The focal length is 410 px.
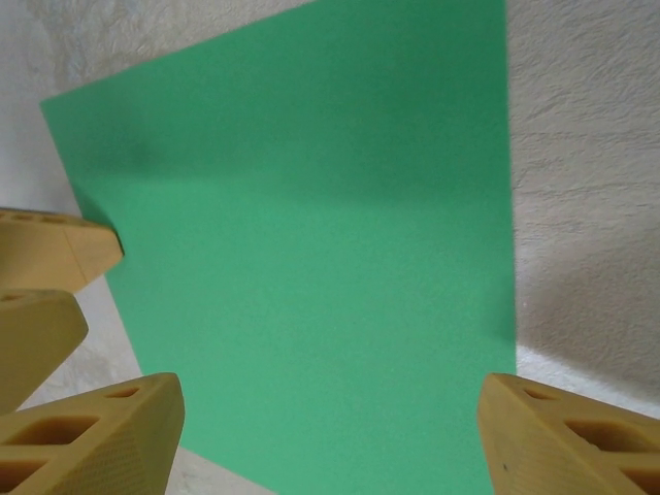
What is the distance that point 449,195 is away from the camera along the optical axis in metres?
0.098

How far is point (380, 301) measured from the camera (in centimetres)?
12.1

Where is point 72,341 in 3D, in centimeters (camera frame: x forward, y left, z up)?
(11.3, 7.2, -2.7)

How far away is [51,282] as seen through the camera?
0.184 m

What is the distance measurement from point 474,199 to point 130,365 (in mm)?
221

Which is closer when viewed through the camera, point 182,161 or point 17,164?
point 182,161

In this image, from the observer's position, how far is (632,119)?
2.92 inches

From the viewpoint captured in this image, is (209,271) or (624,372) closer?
(624,372)

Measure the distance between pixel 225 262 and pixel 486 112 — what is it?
104mm

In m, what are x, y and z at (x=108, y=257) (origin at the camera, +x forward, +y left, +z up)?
(0.191, 0.103, -0.006)

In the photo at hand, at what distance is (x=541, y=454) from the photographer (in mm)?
68

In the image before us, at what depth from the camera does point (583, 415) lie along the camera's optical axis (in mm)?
71

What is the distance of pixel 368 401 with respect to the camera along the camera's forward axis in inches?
5.48

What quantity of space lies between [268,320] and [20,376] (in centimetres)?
7.5

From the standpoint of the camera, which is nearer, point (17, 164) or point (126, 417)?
point (126, 417)

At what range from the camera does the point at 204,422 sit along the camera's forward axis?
0.211 m

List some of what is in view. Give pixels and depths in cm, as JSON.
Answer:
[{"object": "paper", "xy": [310, 237], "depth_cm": 12.6}]
